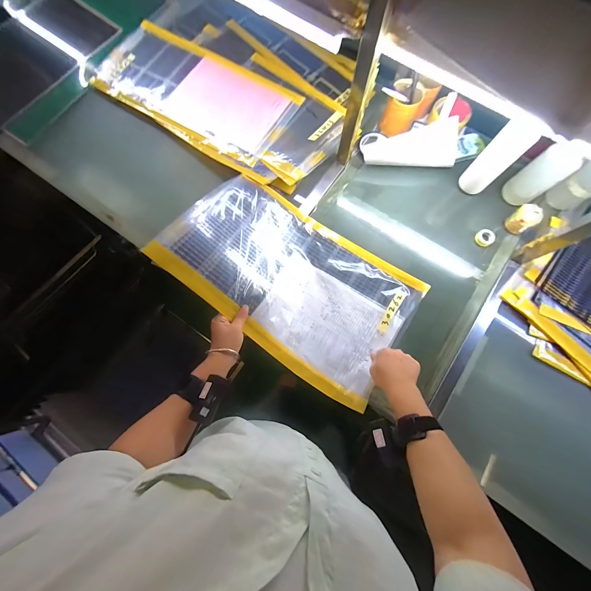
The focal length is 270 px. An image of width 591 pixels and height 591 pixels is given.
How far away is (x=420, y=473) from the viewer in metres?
0.36

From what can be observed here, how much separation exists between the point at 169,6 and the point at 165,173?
480 millimetres

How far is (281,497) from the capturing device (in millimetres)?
231

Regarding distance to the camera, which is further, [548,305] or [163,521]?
[548,305]

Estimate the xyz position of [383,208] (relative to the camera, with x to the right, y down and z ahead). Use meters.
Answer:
(0.228, -0.226, 0.691)

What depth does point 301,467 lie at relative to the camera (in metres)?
0.28

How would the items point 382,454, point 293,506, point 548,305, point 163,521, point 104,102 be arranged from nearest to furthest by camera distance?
point 163,521
point 293,506
point 382,454
point 548,305
point 104,102

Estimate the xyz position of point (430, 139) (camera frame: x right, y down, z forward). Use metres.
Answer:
(0.326, -0.374, 0.641)

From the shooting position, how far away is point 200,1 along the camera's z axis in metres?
0.81

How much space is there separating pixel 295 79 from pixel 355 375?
0.82 metres

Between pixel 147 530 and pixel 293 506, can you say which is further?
pixel 293 506

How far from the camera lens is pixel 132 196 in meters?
0.85

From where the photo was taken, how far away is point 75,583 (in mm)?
149

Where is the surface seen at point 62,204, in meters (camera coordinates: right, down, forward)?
(-1.092, -0.428, 1.249)

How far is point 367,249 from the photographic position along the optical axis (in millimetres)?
671

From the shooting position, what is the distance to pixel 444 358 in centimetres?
60.3

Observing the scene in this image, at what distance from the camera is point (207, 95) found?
0.74 metres

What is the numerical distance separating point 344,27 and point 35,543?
700 millimetres

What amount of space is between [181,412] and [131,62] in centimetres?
97.1

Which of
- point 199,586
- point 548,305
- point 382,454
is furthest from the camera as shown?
point 548,305

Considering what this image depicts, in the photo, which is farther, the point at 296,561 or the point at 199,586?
the point at 296,561

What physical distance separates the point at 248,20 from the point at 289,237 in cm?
71.5

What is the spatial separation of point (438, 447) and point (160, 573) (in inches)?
13.47
